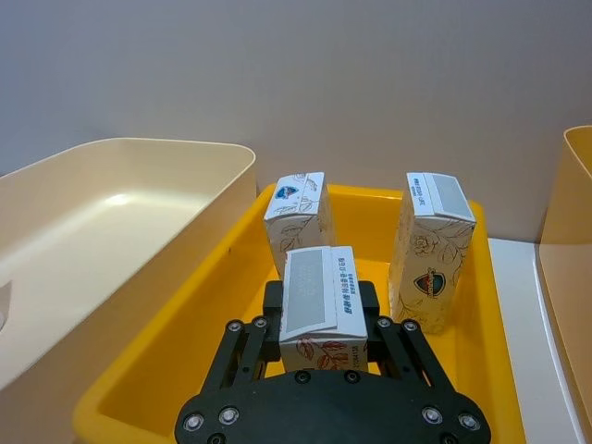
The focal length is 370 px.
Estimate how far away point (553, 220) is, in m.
0.290
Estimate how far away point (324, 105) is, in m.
0.354
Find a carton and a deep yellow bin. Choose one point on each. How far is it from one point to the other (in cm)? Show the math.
Carton: pixel (324, 335), depth ≈ 14.4 cm
Deep yellow bin: pixel (136, 398), depth ≈ 17.7 cm
Gap in the image plane ≈ 9.9 cm
Depth gap = 17.7 - 14.4 = 3.3 cm
Total distance = √(gap in the image plane² + depth gap²) = √(9.9² + 3.3²) = 10.4 cm
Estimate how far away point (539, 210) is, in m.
0.337
